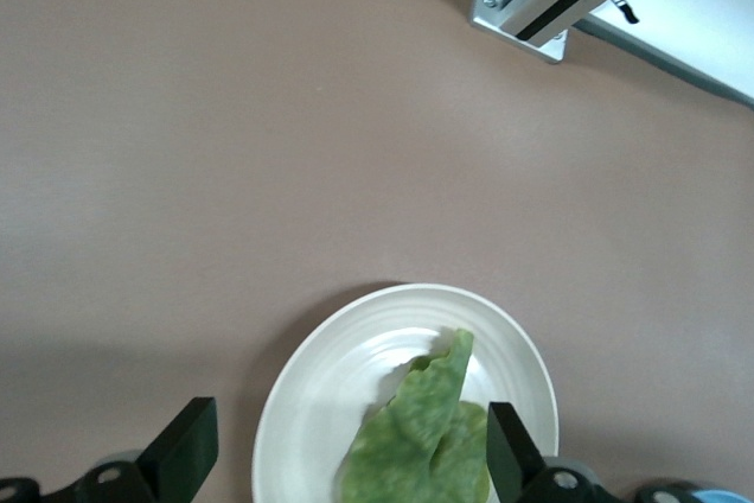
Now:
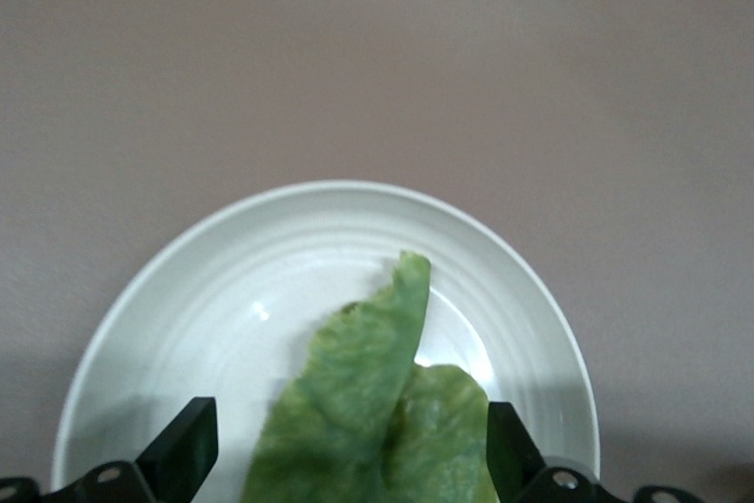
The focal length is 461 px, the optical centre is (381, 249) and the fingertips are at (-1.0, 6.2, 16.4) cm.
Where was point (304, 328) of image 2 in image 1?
[388, 371]
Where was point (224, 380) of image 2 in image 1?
[338, 402]
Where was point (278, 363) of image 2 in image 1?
[370, 393]
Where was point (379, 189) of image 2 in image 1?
[447, 289]
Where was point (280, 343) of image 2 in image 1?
[373, 380]
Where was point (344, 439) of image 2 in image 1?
[408, 446]
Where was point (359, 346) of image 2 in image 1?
[427, 391]
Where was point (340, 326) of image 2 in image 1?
[417, 378]
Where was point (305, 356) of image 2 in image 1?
[391, 393]
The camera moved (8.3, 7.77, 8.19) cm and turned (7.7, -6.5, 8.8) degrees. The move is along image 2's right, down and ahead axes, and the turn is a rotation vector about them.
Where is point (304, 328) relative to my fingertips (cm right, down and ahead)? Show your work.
Same point in image 1: (388, 371)
Lens distortion: small
Corrected for the turn = (388, 371) rotated by (-7.7, 6.5, -8.8) degrees = (467, 435)
Parallax in x = 467 - 304 = 163 px
Pixels from centre = 467 - 381 = 86 px
Depth = (focal length * move right - pixels from centre * move ahead) / parallax = (461 * 8.3 - 86 * 8.19) / 163 = (3826.3 - 704.34) / 163 = 3121.96 / 163 = 19.2 cm
Right of the camera = (x - centre x) * depth / focal length = (304 - 381) * 19.2 / 461 = -3.2 cm
Down from the camera = (y - centre y) * depth / focal length = (328 - 249) * 19.2 / 461 = 3.3 cm
From the fingertips = (right, down, depth) - fingertips = (-3.2, 3.3, 19.2) - (-1.0, 6.2, 16.4) = (-2.2, -2.9, 2.8) cm
Between the fingers? no
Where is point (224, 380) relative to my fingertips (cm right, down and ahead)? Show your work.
Same point in image 1: (338, 402)
Lens distortion: small
Corrected for the turn = (338, 402) rotated by (-7.7, 6.5, -8.8) degrees = (420, 475)
Parallax in x = 420 - 224 = 196 px
Pixels from centre = 420 - 381 = 39 px
Depth = (focal length * move right - pixels from centre * move ahead) / parallax = (461 * 8.3 - 39 * 8.19) / 196 = (3826.3 - 319.41) / 196 = 3506.89 / 196 = 17.9 cm
Right of the camera = (x - centre x) * depth / focal length = (224 - 381) * 17.9 / 461 = -6.1 cm
Down from the camera = (y - centre y) * depth / focal length = (380 - 249) * 17.9 / 461 = 5.1 cm
From the fingertips = (right, down, depth) - fingertips = (-6.1, 5.1, 17.9) - (-1.0, 6.2, 16.4) = (-5.1, -1.1, 1.5) cm
Between the fingers? no
